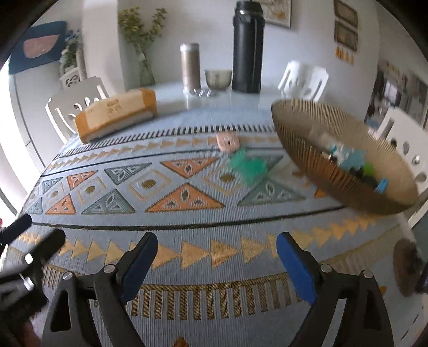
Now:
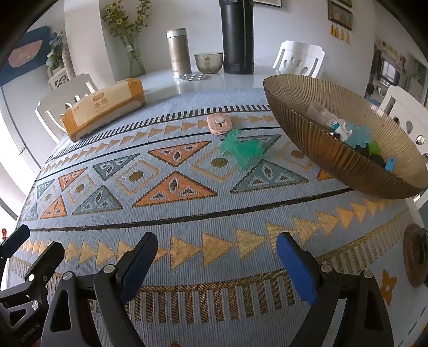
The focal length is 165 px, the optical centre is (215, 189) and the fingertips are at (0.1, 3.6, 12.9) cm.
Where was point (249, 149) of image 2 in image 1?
[255, 167]
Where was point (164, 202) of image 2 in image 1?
[176, 210]
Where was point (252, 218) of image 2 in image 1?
[256, 228]
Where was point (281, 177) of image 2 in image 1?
[281, 194]
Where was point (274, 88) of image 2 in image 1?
[280, 113]
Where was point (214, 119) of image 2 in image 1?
[223, 137]
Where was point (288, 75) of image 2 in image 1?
[293, 100]
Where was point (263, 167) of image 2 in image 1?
[267, 184]
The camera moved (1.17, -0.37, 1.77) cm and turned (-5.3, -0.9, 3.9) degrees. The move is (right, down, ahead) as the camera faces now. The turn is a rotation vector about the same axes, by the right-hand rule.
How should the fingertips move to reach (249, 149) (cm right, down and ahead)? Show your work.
Match in image 1: (255, 167)
Lens distortion: small
Corrected for the turn = (255, 167) rotated by (5.3, 0.9, -3.9) degrees = (256, 148)
Disparity in x = 256 - 249 = 7 px, too small to triangulate
Depth by eye ≈ 17.3 cm
Right of the camera ≈ 3.7 cm
Down from the camera ≈ -4.3 cm
From the fingertips = (right, down, depth) - fingertips = (3.7, -4.3, 17.3) - (0.1, 3.6, 12.9) = (3.6, -7.9, 4.4) cm
Between the fingers? no
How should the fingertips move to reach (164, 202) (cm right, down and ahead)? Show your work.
Match in image 1: (176, 210)
Lens distortion: small
Corrected for the turn = (176, 210) rotated by (5.3, 0.9, -3.9) degrees = (180, 197)
Disparity in x = 180 - 164 = 16 px
Pixels from centre = 180 - 215 = -35 px
Depth = (focal length · move right - pixels from centre · move ahead) / disparity = (165 · 1.17 - (-35) · 1.77) / 16 = (193.05 - (-61.95)) / 16 = 255 / 16 = 15.9 cm
Right of the camera ≈ -5.1 cm
Down from the camera ≈ 1.3 cm
From the fingertips = (right, down, depth) - fingertips = (-5.1, 1.3, 15.9) - (0.1, 3.6, 12.9) = (-5.2, -2.3, 3.0) cm
Between the fingers? no
